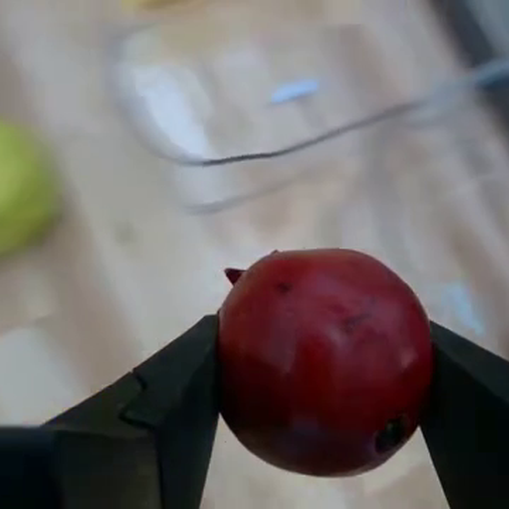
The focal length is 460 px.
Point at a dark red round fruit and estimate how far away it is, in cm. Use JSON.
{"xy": [324, 359], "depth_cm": 7.8}
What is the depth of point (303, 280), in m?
0.09
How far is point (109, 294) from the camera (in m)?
0.29
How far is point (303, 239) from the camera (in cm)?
31.7
